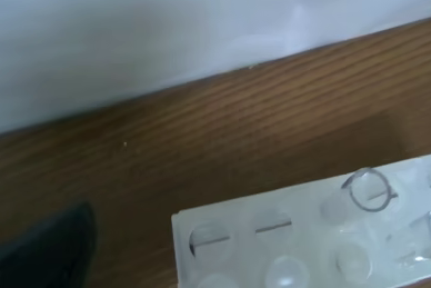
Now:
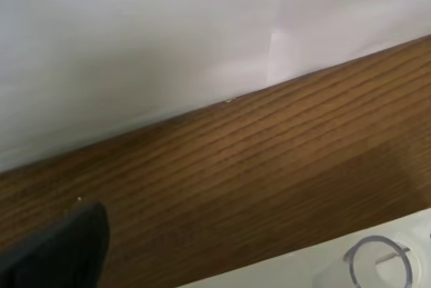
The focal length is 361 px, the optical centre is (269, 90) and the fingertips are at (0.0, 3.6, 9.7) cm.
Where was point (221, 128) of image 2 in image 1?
[244, 90]
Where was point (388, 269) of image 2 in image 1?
[378, 200]
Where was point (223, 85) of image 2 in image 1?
[246, 53]
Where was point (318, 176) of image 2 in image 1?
[325, 135]
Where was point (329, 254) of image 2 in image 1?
[332, 186]
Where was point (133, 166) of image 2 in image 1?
[169, 118]
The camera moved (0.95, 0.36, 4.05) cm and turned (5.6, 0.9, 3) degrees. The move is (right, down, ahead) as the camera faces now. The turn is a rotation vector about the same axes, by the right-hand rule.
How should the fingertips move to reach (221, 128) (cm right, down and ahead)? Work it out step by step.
Match in image 1: (244, 90)
Lens distortion: small
Corrected for the turn = (244, 90) rotated by (-5.6, -0.9, -3) degrees = (239, 127)
Disparity in x = 239 − 221 = 18 px
Pixels from centre = 239 − 269 = -30 px
Depth = (focal length × move right − pixels from centre × move ahead) / disparity = (361 × 0.95 − (-30) × 4.05) / 18 = (342.95 − (-121.5)) / 18 = 464.45 / 18 = 25.8 cm
Right of the camera = (x − centre x) × depth / focal length = (221 − 269) × 25.8 / 361 = -3.4 cm
Down from the camera = (y − centre y) × depth / focal length = (128 − 90) × 25.8 / 361 = 2.7 cm
Offset = (right, down, depth) − fingertips = (-3.4, 2.7, 25.8) − (0.0, 3.6, 9.7) = (-3.4, -0.9, 16.1) cm
Between the fingers? no
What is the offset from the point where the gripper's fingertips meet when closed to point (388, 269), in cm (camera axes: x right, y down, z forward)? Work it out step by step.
Match in image 1: (378, 200)
Lens distortion: small
Corrected for the turn = (378, 200) rotated by (-5.6, -0.9, -3) degrees = (382, 233)
Disparity in y = 233 − 269 = -36 px
Pixels from centre = 233 − 90 = 143 px
Depth = (focal length × move down − pixels from centre × move ahead) / disparity = (361 × 0.36 − 143 × 4.05) / (-36) = (129.96 − 579.15) / (-36) = -449.19 / (-36) = 12.5 cm
Right of the camera = (x − centre x) × depth / focal length = (388 − 269) × 12.5 / 361 = 4.1 cm
Down from the camera = (y − centre y) × depth / focal length = (269 − 90) × 12.5 / 361 = 6.2 cm
Offset = (right, down, depth) − fingertips = (4.1, 6.2, 12.5) − (0.0, 3.6, 9.7) = (4.1, 2.6, 2.8) cm
Between the fingers? no
